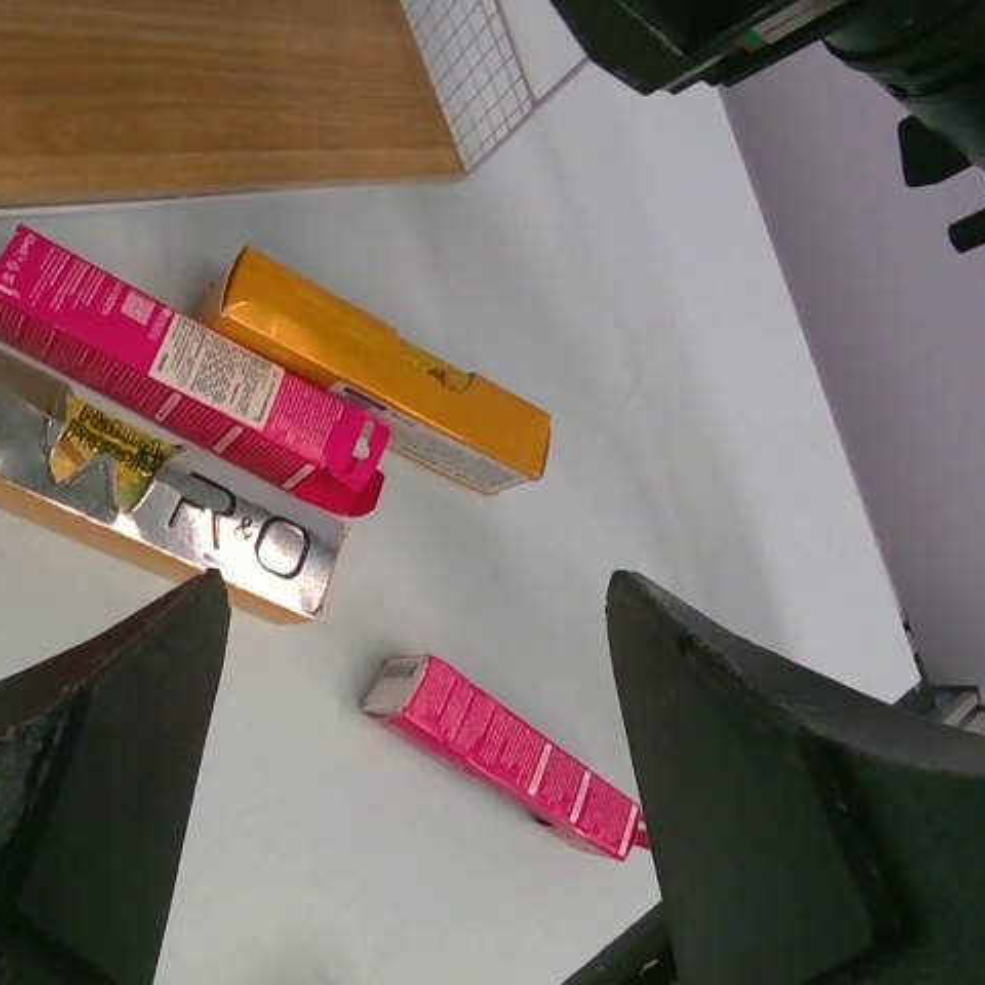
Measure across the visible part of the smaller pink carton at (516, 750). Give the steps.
True size ≈ 3.4 cm
Edge pixels: (494, 787), (531, 727)
Size in pixels = sqrt((531 - 494)^2 + (787 - 727)^2) = 70 px
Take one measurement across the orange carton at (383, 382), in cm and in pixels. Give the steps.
True size ≈ 19.2 cm
Edge pixels: (214, 288), (545, 473)
Size in pixels = sqrt((545 - 214)^2 + (473 - 288)^2) = 379 px
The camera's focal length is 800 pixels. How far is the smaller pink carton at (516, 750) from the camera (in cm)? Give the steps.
Distance from the camera = focal length * true size / size in pixels = 800 * 3.4 / 70 = 38.9 cm
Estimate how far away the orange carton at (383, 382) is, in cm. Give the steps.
Distance from the camera = focal length * true size / size in pixels = 800 * 19.2 / 379 = 40.5 cm
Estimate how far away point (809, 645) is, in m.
0.614
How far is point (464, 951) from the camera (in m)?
0.397
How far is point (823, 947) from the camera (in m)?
0.072
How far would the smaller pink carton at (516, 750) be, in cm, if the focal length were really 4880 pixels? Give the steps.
Distance from the camera = focal length * true size / size in pixels = 4880 * 3.4 / 70 = 237.0 cm
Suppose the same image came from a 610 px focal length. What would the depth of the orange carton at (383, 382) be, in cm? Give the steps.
Distance from the camera = focal length * true size / size in pixels = 610 * 19.2 / 379 = 30.9 cm
